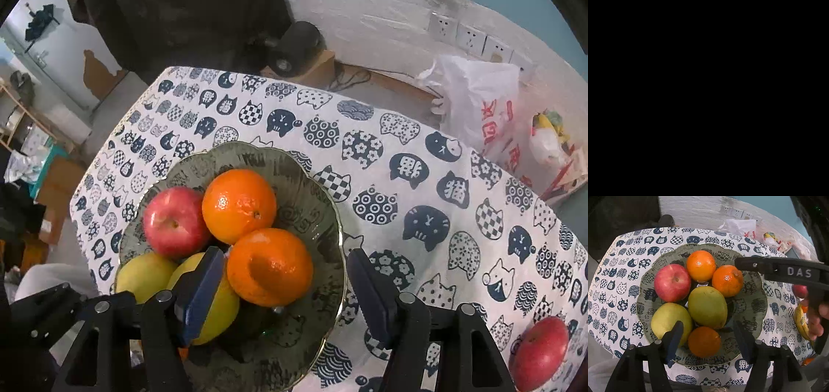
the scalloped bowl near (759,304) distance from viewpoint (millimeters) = 185
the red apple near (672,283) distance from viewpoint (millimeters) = 152
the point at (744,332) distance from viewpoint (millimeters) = 88
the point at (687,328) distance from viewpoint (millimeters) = 141
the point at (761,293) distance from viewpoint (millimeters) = 178
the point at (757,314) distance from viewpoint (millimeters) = 190
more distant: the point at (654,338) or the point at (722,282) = point at (722,282)
